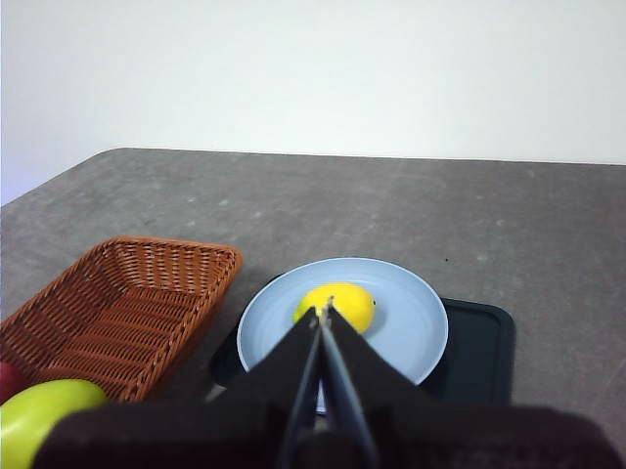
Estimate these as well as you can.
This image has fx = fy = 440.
Let me know the depth of the plate at (411,322). Tell me briefly.
Looking through the camera, the plate at (411,322) is about 428 mm away.

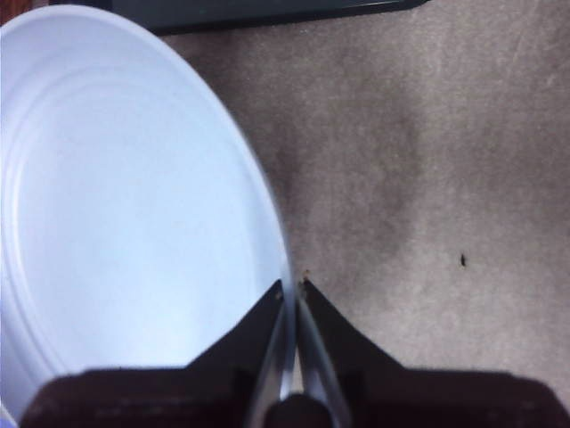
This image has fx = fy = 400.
Let me know the depth of the light blue plate at (134,205). Tell me briefly.
Looking through the camera, the light blue plate at (134,205) is about 183 mm away.

